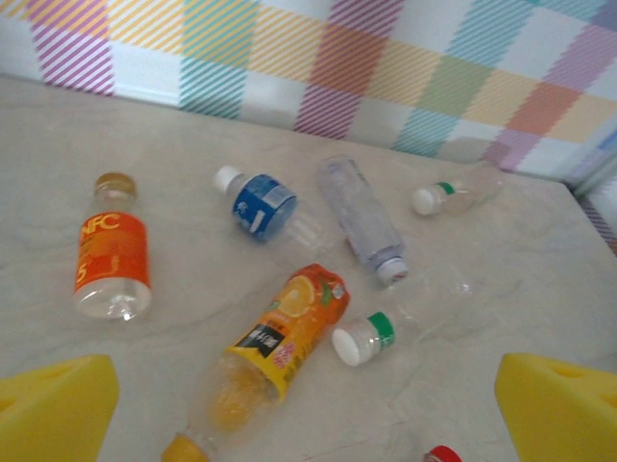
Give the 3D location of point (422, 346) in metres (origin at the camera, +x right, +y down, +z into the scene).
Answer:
(0.131, 0.125, 0.412)

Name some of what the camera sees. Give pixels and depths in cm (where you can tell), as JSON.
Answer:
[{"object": "clear ridged bottle", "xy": [360, 219]}, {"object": "white cap", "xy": [227, 179], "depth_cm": 42.6}, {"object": "gold cap", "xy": [116, 183], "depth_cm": 38.6}]

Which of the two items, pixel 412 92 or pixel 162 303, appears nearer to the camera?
pixel 162 303

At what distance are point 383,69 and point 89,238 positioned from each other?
438 millimetres

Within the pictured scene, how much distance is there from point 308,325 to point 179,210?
0.694ft

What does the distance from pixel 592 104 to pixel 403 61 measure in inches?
13.78

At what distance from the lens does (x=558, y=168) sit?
2.397ft

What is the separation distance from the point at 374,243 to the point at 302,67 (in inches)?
10.71

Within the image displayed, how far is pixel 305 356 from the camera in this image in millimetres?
321

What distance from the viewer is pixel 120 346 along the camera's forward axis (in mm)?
325

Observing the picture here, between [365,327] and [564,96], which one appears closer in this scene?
[365,327]

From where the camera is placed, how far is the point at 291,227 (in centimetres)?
45.9

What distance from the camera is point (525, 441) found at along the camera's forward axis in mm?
82

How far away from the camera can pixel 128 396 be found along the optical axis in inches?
11.95

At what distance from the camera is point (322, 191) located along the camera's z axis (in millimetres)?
506

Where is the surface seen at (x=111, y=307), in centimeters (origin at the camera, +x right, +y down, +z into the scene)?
(-15.9, 6.3, 31.2)

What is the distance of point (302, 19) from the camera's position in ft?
1.56

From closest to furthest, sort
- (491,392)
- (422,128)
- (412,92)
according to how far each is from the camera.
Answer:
1. (491,392)
2. (412,92)
3. (422,128)
